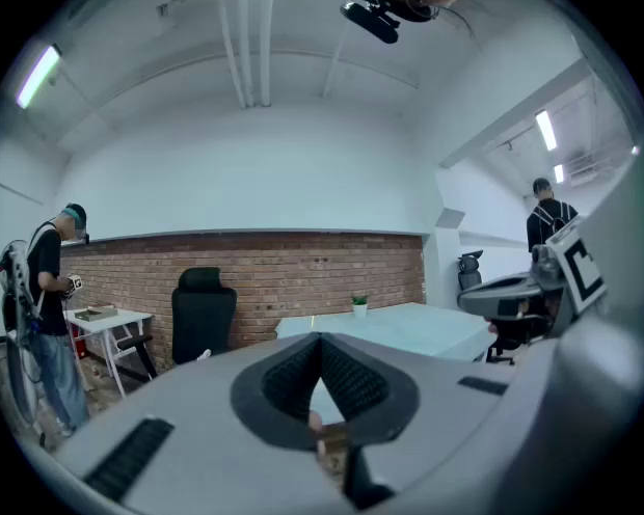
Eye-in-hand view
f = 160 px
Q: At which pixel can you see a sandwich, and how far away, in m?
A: sandwich not visible
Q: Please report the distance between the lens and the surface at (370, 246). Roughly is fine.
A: approximately 1.4 m
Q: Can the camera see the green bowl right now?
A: nope
